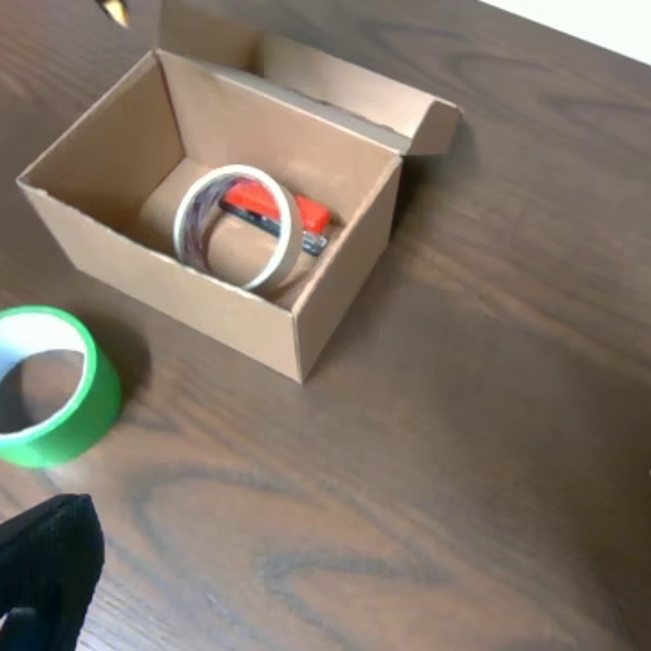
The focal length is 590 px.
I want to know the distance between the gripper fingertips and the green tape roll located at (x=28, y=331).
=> ~35.5cm.
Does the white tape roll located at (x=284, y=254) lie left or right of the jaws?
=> Left.
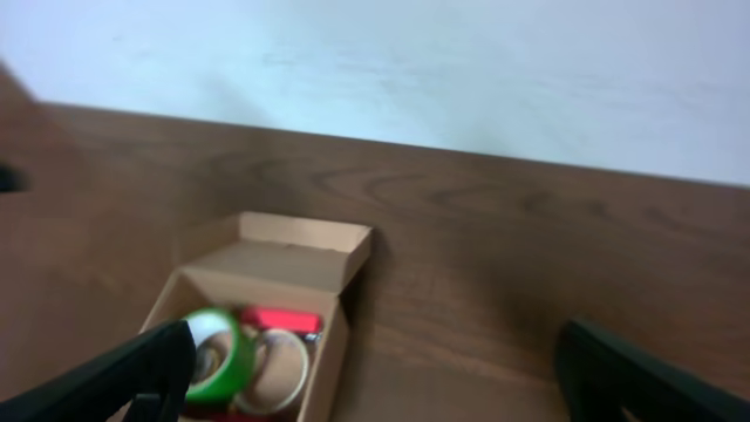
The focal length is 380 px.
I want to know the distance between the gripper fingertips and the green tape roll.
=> ~38.8cm.
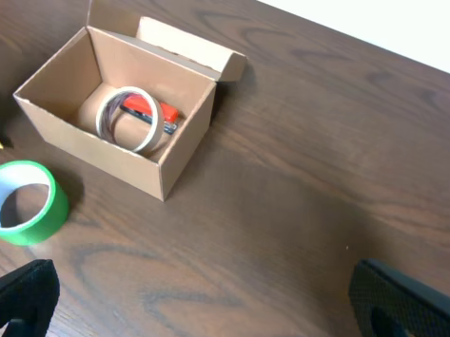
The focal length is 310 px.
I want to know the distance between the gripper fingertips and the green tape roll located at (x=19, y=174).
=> ~35.5cm.
